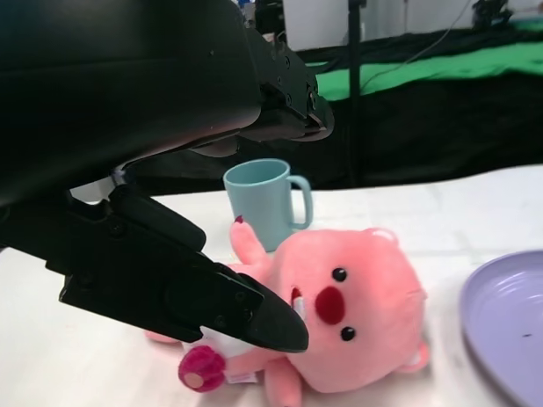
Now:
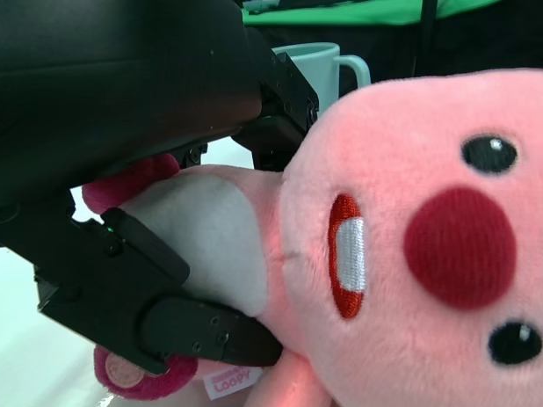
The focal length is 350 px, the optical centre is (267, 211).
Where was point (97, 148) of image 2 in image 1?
on the gripper
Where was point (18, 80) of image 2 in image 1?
on the gripper
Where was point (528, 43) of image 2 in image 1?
[427, 113]
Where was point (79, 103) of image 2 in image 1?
on the gripper
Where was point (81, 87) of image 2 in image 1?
on the gripper
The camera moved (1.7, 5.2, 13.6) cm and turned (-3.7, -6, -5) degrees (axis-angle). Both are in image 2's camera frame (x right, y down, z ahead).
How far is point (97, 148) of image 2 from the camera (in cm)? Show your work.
Same point in image 1: it moves with the camera, so can't triangulate
Depth by eye ≈ 6.3 cm
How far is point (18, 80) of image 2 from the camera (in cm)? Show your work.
Same point in image 1: it moves with the camera, so can't triangulate
Depth by eye ≈ 5.2 cm
